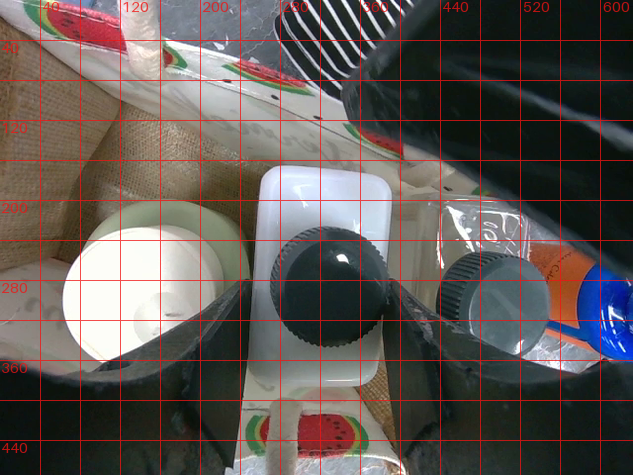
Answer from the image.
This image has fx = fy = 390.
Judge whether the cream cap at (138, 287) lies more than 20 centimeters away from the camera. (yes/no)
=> no
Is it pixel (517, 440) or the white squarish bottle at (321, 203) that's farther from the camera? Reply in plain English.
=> Comparing the white squarish bottle at (321, 203) and pixel (517, 440), the more distant object is the white squarish bottle at (321, 203).
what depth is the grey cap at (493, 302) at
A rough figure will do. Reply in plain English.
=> The distance from the camera to the grey cap at (493, 302) comes out to 12 centimeters.
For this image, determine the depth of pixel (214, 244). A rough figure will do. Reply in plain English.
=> Pixel (214, 244) lies at roughly 16 centimeters from the camera.
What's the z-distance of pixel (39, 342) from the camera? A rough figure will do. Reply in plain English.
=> In this image, the depth of pixel (39, 342) is roughly 16 centimeters.
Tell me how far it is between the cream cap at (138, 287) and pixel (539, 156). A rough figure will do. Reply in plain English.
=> The cream cap at (138, 287) and pixel (539, 156) are 12 centimeters apart.
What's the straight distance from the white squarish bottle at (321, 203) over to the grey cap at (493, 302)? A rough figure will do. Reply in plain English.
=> The distance of the white squarish bottle at (321, 203) from the grey cap at (493, 302) is about 6 centimeters.
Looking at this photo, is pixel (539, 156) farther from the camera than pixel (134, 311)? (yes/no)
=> no
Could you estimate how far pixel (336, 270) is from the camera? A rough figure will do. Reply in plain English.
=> Looking through the camera, pixel (336, 270) is about 11 centimeters away.
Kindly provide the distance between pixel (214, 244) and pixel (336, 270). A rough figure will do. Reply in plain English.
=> A straight line from pixel (214, 244) to pixel (336, 270) would be 7 centimeters long.
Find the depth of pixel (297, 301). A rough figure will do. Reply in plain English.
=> Relative to the camera, pixel (297, 301) sits at a depth of 11 centimeters.
